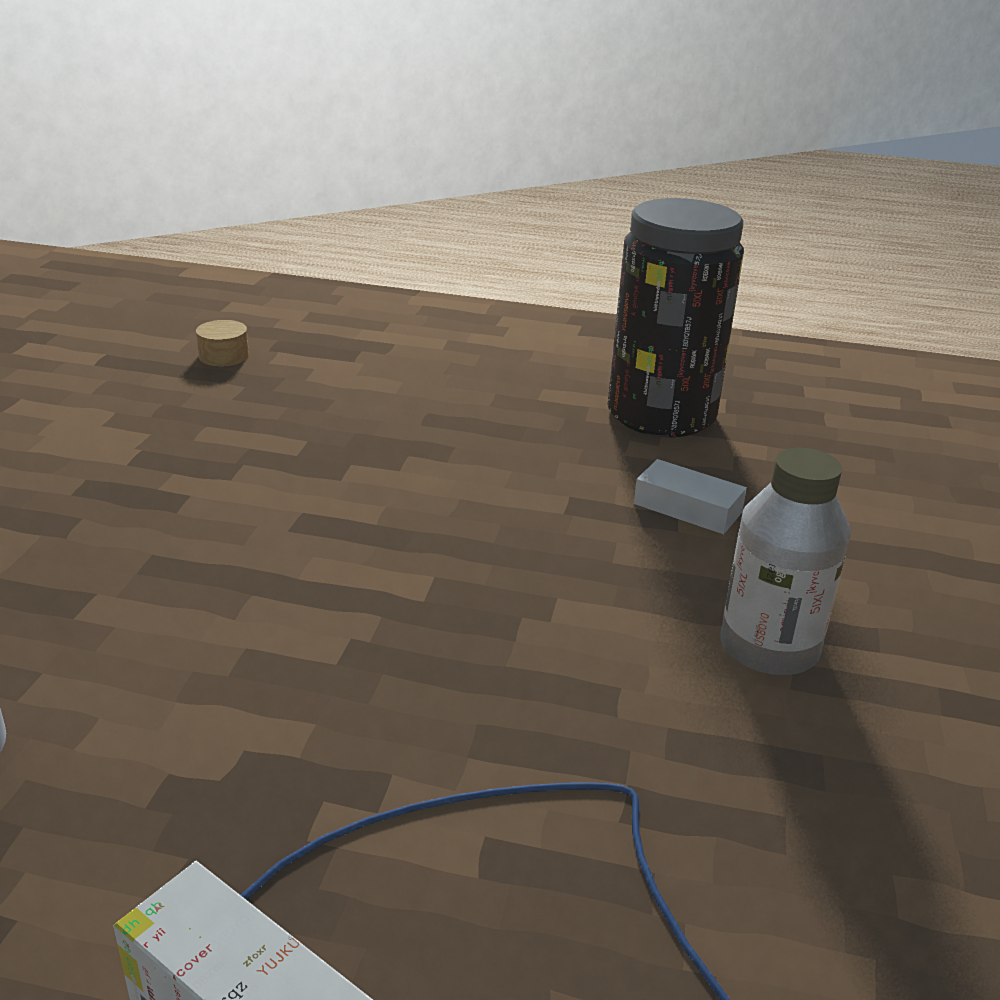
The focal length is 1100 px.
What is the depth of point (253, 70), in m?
3.363
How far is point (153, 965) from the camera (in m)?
0.320
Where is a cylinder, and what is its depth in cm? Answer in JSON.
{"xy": [222, 342], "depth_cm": 80.4}
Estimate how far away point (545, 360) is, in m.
0.846
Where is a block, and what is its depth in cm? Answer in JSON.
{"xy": [690, 496], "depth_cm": 64.8}
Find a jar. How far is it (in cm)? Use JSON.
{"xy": [675, 315], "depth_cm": 69.5}
